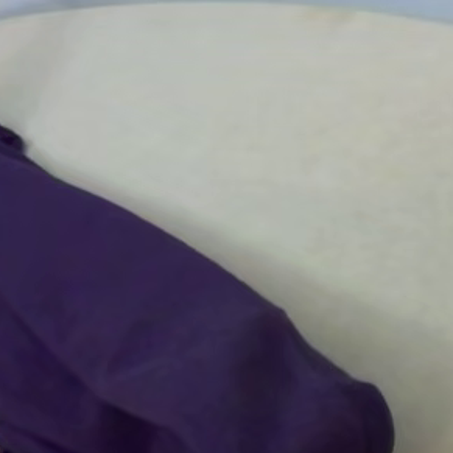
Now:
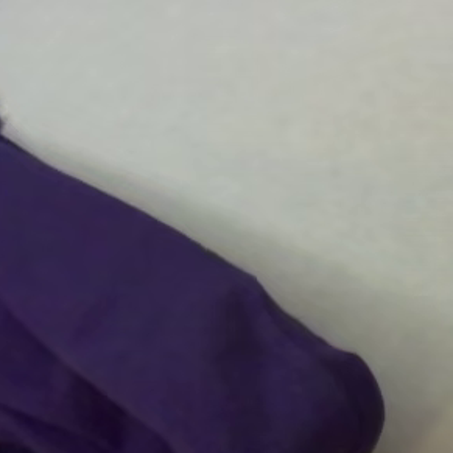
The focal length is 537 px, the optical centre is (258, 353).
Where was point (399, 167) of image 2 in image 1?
[421, 212]
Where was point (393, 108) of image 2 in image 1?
[415, 153]
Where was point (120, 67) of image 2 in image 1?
[147, 98]
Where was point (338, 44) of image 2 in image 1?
[363, 87]
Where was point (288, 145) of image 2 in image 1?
[314, 186]
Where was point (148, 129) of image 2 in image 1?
[175, 163]
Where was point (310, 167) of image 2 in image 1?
[335, 209]
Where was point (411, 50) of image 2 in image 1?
[434, 96]
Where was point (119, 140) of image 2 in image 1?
[145, 172]
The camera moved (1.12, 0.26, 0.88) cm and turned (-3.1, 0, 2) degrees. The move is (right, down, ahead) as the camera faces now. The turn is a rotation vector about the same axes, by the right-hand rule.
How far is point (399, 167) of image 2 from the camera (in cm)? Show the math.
Same point in image 1: (421, 212)
Lens distortion: too large to triangulate
Estimated depth ≈ 24.2 cm
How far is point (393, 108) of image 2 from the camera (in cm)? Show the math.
Same point in image 1: (415, 153)
Lens distortion: too large to triangulate
Estimated depth ≈ 25.5 cm
